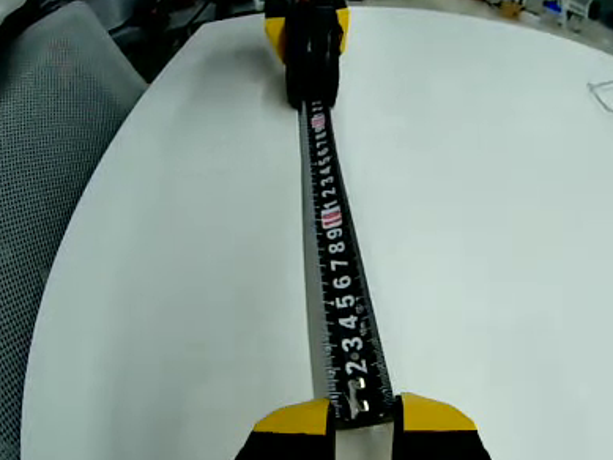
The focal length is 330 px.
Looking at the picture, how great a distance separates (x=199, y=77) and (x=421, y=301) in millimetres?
326

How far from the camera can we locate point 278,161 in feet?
0.743

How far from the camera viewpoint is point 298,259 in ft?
0.580

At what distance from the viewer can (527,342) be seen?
0.135 metres

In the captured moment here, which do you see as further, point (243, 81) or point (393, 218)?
point (243, 81)

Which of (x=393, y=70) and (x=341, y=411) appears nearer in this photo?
(x=341, y=411)

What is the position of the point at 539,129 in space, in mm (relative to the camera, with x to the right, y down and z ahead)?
(213, -96, 246)

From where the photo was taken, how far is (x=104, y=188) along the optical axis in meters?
0.225

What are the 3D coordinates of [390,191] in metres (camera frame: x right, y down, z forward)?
(0.052, -0.024, 0.203)

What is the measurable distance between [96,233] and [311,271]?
0.152 meters

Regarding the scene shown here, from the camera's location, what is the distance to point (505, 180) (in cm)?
20.5

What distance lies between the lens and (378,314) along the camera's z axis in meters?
0.154

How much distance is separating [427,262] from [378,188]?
60 mm

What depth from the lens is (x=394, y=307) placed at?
156mm

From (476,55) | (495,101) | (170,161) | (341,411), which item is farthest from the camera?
(476,55)

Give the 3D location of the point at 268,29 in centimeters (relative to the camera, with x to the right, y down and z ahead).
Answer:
(-4.7, -20.6, 30.0)

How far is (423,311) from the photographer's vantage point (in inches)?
6.04

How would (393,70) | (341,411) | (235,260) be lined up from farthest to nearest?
(393,70) > (235,260) > (341,411)

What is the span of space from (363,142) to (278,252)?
10.8 centimetres

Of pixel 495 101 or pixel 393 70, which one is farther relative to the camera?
pixel 393 70

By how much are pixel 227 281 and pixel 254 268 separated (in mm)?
16

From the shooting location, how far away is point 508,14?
2612 mm

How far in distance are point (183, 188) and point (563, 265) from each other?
25.2 cm
